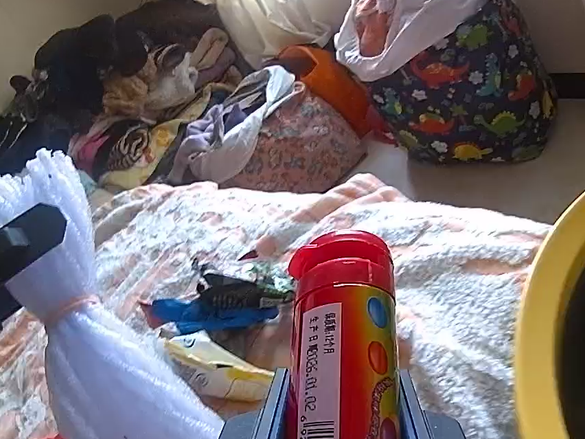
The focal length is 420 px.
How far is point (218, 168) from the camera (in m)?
1.272
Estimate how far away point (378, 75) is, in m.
0.955
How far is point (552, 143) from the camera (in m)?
1.047
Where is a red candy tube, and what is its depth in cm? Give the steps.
Location: (345, 377)
Edges: (287, 414), (399, 414)
Apparent size = 399 - 287 = 112 px
Physical size ≈ 2.7 cm
Distance from the camera = focal length · physical size / apparent size = 420 · 2.7 / 112 = 10.1 cm
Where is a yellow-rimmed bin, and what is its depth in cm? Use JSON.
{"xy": [543, 349], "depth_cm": 15.9}
